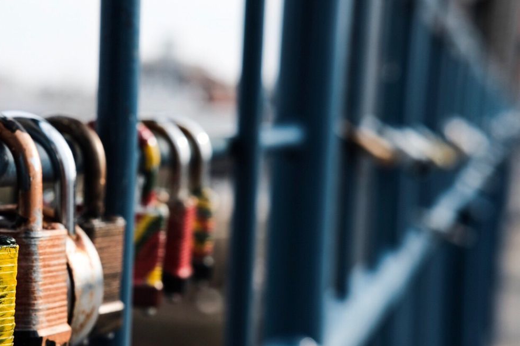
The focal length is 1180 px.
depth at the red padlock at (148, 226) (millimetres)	455
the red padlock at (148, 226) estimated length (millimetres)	70
